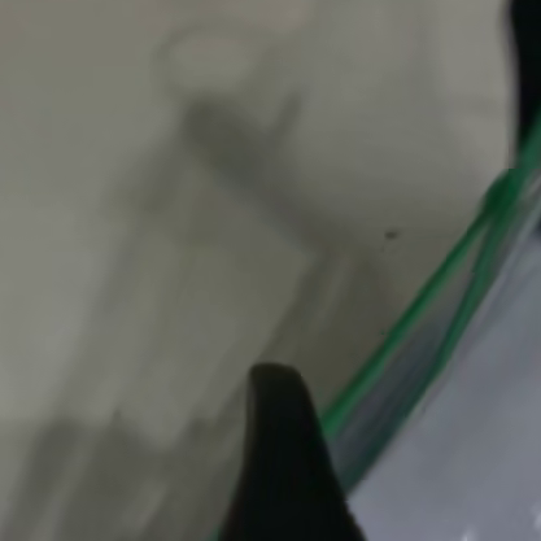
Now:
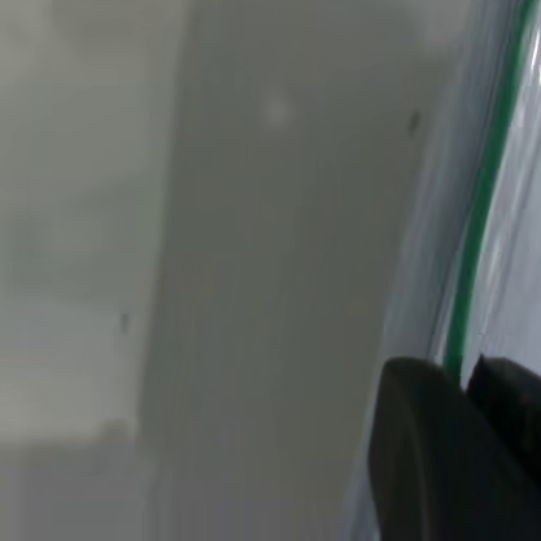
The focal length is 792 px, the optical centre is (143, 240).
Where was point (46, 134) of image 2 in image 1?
[67, 246]
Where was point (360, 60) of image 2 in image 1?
[347, 180]
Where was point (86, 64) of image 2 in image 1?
[104, 185]
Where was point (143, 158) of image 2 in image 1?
[148, 268]
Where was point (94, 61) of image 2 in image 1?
[111, 182]
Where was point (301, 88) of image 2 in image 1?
[292, 206]
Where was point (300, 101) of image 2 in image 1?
[290, 218]
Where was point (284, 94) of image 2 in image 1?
[276, 211]
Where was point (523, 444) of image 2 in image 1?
on the gripper
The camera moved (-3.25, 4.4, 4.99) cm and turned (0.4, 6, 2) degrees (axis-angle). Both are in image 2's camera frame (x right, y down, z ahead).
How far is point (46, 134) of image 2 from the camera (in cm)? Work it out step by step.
Same point in image 1: (67, 246)
Lens distortion: small
Without the rotation = (67, 246) rotated by (-0.4, -6, -2) degrees = (-17, 256)
Parallax in y = 256 − 134 = 122 px
Pixels from centre = 256 − 240 = 16 px
Depth = (focal length × move down − pixels from centre × move ahead) ÷ parallax = (792 × 4.4 − 16 × 4.99) ÷ 122 = (3484.8 − 79.84) ÷ 122 = 3404.96 ÷ 122 = 27.9 cm
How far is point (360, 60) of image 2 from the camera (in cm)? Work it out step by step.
Same point in image 1: (347, 180)
Lens distortion: small
Without the rotation = (347, 180) rotated by (-0.4, -6, -2) degrees = (258, 181)
Parallax in y = 181 − 60 = 121 px
Pixels from centre = 181 − 240 = -59 px
Depth = (focal length × move down − pixels from centre × move ahead) ÷ parallax = (792 × 4.4 − (-59) × 4.99) ÷ 121 = (3484.8 − (-294.41)) ÷ 121 = 3779.21 ÷ 121 = 31.2 cm
